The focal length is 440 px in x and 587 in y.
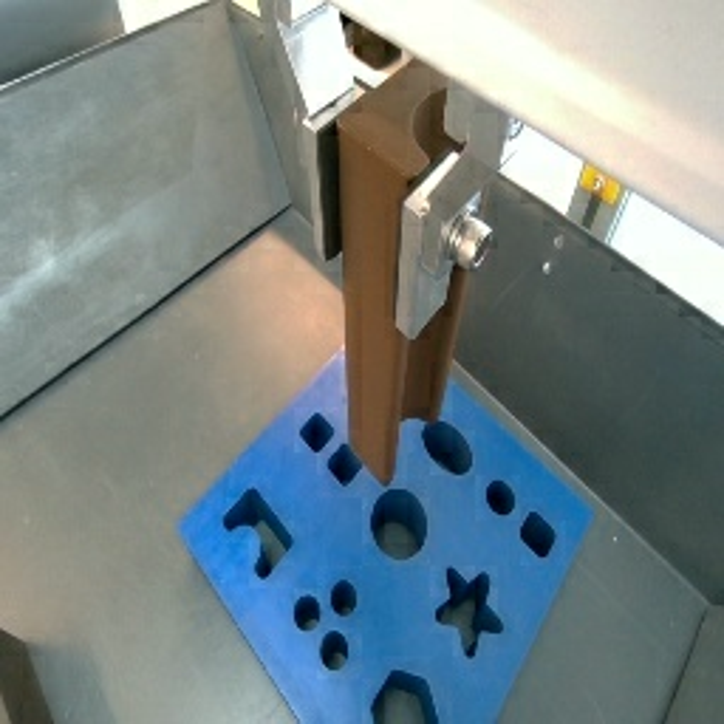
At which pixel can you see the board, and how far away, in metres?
(329,538), 0.328 metres

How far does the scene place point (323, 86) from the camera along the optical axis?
0.399ft

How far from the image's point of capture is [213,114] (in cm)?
53.1

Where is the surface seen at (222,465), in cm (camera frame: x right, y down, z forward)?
(-12.3, 7.2, 40.9)

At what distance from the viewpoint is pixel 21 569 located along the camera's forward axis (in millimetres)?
362

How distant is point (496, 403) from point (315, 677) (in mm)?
266

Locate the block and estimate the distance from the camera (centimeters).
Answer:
(383, 340), 15.8 centimeters

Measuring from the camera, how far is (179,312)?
49.5 cm

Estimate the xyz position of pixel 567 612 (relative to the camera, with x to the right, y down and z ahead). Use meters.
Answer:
(0.172, 0.151, 0.352)

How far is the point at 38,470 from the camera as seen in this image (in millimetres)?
403

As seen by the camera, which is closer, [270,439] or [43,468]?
[270,439]

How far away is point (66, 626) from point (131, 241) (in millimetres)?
291

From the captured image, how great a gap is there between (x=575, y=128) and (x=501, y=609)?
0.29 metres

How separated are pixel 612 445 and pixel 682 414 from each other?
2.33 inches

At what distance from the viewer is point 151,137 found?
49.4 centimetres

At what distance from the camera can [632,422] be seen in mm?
359

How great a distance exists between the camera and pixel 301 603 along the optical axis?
0.31 m

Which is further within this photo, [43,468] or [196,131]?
[196,131]
